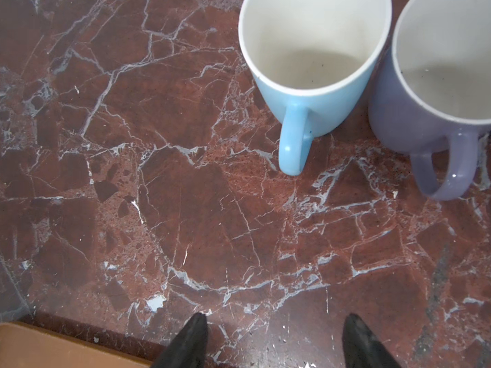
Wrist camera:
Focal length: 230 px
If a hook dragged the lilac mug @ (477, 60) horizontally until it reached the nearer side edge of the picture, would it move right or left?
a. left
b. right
b.
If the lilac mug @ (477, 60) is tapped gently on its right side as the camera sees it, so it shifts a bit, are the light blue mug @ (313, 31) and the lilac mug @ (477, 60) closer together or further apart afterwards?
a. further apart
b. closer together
b.
